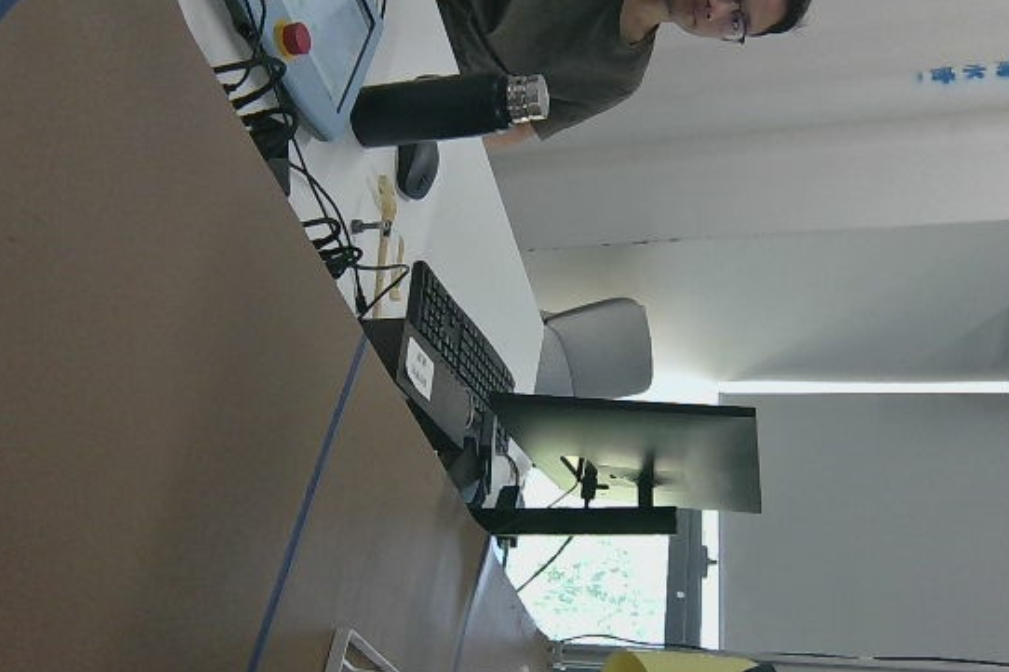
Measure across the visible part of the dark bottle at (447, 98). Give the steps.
Real span ≈ 6.6 cm
Opposite edges: (445, 77), (452, 136)
Span in pixels = √((452 − 445)² + (136 − 77)²) = 59 px
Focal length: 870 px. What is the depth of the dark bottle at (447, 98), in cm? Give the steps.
Distance from the camera = focal length × real span ÷ span in pixels = 870 × 6.6 ÷ 59 = 97.3 cm
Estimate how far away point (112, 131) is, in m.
0.50
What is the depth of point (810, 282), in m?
2.41
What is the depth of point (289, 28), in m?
0.80
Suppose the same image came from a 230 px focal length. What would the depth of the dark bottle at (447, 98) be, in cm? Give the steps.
Distance from the camera = focal length × real span ÷ span in pixels = 230 × 6.6 ÷ 59 = 25.7 cm
